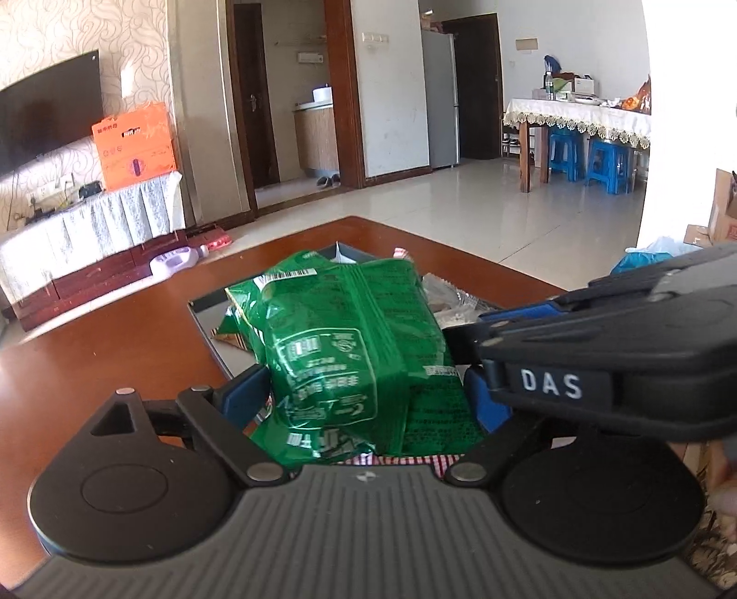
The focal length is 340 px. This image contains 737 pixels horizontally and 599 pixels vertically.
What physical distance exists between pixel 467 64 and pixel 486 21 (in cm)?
64.7

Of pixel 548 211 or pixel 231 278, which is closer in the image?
pixel 231 278

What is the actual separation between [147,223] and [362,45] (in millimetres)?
2196

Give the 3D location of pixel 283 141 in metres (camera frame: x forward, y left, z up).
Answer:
(3.228, 0.846, 1.489)

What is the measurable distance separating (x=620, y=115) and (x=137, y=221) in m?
2.986

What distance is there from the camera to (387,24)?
2.351 meters

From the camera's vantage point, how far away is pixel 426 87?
289.3 cm

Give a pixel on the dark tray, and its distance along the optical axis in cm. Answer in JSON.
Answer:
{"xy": [203, 318], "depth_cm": 33.7}

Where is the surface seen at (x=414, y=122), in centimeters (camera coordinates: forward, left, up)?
(295.5, -48.4, 155.8)

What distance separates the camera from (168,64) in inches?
60.76

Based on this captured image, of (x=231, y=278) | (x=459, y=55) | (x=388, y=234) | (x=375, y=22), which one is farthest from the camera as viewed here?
(x=459, y=55)

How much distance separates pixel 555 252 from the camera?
1466 millimetres

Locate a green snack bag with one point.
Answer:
(350,332)

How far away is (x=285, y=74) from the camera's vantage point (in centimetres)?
297.4

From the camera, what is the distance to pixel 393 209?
2.166 metres

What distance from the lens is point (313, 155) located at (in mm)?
3187

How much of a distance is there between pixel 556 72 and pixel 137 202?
12.903 feet

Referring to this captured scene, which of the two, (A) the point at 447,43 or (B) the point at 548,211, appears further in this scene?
(A) the point at 447,43

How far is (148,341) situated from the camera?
0.996 feet
